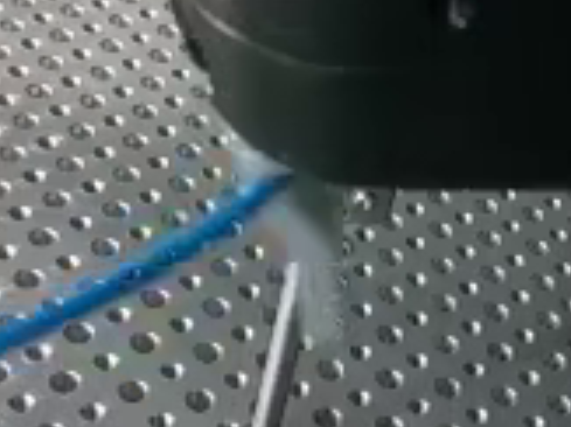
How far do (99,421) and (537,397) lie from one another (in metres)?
0.143

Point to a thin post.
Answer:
(271, 379)

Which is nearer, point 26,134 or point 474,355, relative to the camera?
point 474,355

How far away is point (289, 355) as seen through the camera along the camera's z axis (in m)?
0.282

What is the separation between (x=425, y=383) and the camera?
1.151 feet

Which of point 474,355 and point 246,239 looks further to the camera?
point 246,239

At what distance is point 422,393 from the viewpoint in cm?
34.7

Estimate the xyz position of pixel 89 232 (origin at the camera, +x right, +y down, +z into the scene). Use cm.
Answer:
(-6.7, 0.7, 38.1)

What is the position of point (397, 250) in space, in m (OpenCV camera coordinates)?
(0.042, 0.014, 0.398)

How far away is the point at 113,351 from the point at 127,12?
0.648 feet

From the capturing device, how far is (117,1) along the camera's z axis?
49.2 cm

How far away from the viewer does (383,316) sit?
37.1cm

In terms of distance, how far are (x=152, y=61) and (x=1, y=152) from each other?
8.4cm

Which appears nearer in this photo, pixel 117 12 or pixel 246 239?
pixel 246 239

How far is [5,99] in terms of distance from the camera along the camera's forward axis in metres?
0.430

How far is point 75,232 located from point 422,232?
0.418ft

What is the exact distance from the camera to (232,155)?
42.5 centimetres

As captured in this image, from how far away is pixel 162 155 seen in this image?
417mm
